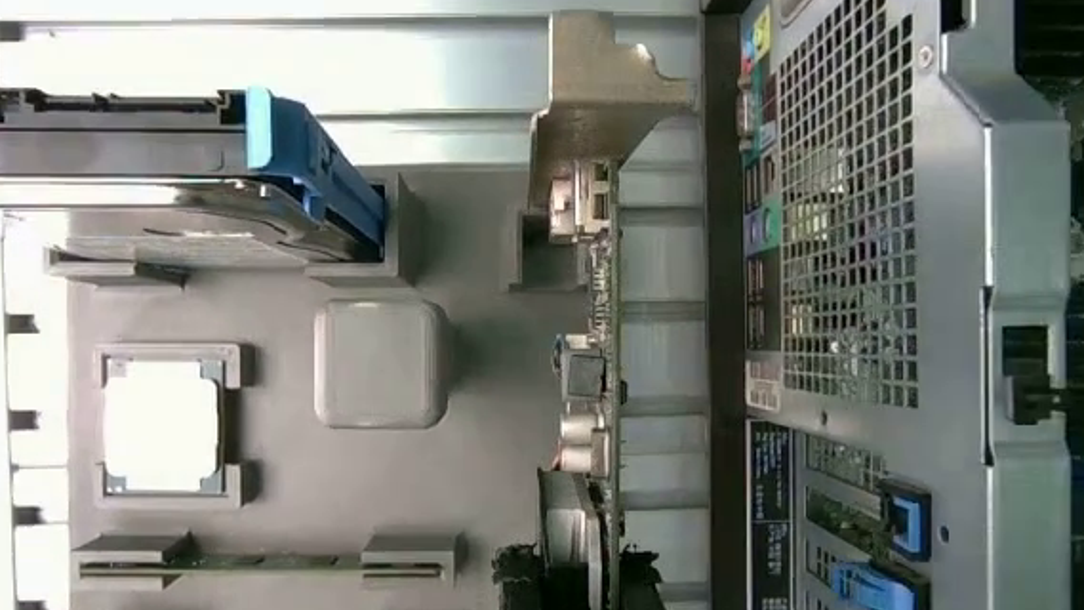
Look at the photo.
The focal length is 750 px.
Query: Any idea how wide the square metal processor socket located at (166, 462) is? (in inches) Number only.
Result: 2
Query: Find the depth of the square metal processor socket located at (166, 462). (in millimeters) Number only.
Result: 289
